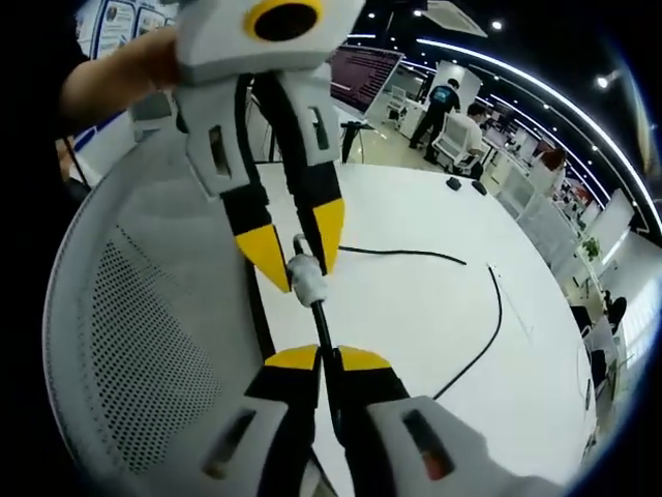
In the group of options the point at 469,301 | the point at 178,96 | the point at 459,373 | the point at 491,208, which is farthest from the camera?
the point at 491,208

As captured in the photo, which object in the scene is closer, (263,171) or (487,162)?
(263,171)

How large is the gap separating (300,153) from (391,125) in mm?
4631

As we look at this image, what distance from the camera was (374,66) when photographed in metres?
0.443

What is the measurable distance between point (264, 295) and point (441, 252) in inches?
15.61

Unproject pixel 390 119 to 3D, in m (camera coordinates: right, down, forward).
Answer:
(1.222, -2.705, 3.786)

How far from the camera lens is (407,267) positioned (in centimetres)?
40.8

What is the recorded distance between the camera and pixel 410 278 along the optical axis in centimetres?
39.2

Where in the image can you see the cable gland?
[305,278]

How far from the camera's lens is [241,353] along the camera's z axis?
0.756 feet

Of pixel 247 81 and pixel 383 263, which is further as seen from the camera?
pixel 383 263

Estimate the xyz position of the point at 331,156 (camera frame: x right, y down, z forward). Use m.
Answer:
(0.000, -0.051, 0.109)

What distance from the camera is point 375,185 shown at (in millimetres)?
583

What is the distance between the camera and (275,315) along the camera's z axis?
0.290m

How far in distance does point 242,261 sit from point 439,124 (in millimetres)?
3532

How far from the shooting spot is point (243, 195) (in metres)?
0.093

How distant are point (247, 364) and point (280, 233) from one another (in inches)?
9.28

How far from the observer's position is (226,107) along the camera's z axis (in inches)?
2.92
